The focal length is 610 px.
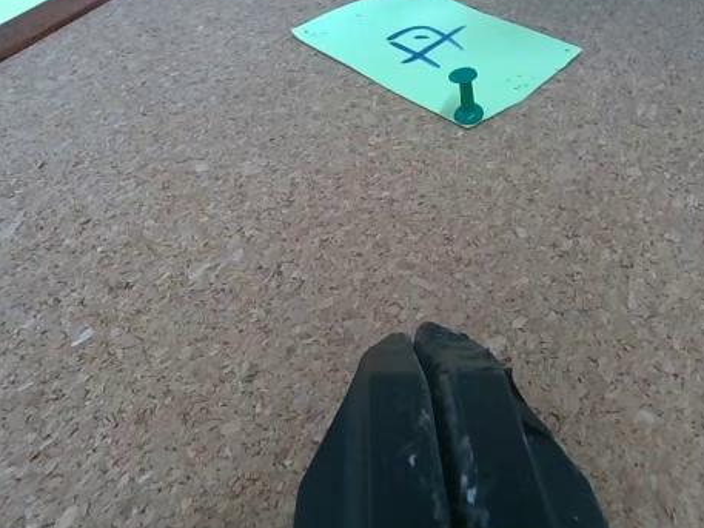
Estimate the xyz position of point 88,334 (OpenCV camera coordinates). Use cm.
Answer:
(-5.0, 1.4, 11.6)

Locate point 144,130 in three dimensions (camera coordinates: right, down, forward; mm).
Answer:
(-55, -35, 164)

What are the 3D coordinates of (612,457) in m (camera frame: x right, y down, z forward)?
(0.040, 0.030, 0.090)

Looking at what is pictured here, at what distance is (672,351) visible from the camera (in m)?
0.103

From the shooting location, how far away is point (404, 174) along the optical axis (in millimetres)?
143

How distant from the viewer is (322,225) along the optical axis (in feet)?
0.435

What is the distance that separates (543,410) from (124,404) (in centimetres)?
7.1

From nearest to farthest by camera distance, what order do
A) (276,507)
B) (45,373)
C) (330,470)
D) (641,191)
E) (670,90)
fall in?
(330,470), (276,507), (45,373), (641,191), (670,90)

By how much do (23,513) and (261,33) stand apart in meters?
0.158

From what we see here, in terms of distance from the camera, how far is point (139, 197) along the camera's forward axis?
5.67 inches

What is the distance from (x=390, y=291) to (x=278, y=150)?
0.055m

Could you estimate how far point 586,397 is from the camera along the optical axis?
0.098 meters

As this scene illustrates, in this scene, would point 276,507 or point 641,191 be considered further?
point 641,191

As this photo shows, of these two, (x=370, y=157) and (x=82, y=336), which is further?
(x=370, y=157)

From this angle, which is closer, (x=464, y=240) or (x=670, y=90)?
(x=464, y=240)

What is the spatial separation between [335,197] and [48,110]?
0.094 meters

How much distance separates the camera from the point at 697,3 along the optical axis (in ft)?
0.638

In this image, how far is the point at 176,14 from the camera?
21.4 centimetres

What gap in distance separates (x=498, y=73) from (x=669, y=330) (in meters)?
0.093

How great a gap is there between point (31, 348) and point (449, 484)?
8.9 cm

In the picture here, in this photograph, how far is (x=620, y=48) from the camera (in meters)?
0.177

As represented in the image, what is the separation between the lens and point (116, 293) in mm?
123

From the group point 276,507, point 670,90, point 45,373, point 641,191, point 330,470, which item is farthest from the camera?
point 670,90
